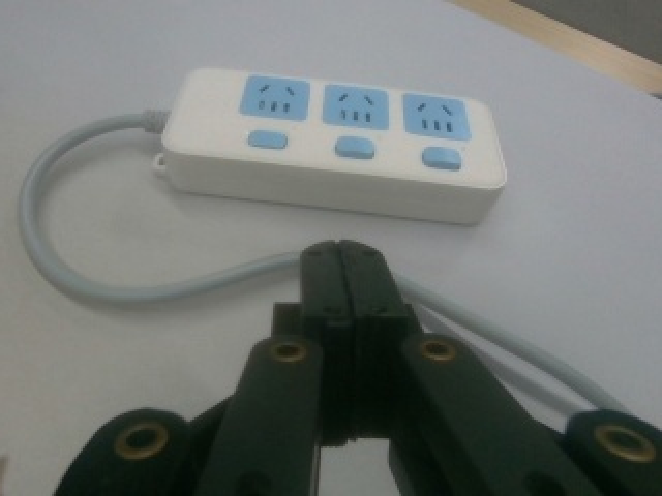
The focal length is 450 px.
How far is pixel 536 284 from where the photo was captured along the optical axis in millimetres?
222

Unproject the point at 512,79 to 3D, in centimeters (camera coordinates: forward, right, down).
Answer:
(32.5, 12.7, -11.9)

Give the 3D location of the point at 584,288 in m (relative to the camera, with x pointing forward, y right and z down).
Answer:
(0.225, 0.121, 0.019)

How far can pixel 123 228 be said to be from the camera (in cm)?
20.8

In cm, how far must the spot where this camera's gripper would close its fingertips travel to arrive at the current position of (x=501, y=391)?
5.5

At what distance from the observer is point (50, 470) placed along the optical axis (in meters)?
0.146

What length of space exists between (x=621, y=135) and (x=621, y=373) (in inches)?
6.85

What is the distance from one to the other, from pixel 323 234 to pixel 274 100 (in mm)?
75

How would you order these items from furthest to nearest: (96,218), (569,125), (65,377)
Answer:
1. (569,125)
2. (96,218)
3. (65,377)

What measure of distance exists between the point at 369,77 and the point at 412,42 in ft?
0.202

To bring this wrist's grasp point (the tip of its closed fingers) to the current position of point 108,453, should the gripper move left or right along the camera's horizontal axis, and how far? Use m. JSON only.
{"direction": "left", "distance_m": 0.028}

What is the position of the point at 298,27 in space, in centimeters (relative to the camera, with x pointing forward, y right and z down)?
(33.2, -2.4, -16.4)

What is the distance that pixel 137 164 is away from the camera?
23.3cm

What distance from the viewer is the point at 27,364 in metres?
0.166

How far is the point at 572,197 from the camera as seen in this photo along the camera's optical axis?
0.859ft

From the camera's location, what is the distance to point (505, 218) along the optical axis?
24.5 cm

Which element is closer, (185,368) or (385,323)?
(385,323)

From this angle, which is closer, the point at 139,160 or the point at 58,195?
the point at 58,195

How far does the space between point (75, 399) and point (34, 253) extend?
0.070 meters

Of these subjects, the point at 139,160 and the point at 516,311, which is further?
the point at 139,160

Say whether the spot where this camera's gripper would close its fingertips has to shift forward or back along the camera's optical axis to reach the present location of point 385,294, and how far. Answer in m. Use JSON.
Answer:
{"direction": "back", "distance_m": 0.022}

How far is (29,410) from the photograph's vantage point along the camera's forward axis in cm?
15.6

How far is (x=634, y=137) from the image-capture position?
0.302 m

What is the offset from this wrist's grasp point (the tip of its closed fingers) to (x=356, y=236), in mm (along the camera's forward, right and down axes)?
(112, 12, -12)

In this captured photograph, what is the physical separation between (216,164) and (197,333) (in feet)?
0.258

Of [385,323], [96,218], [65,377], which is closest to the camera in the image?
[385,323]

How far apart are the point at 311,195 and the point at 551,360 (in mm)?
125
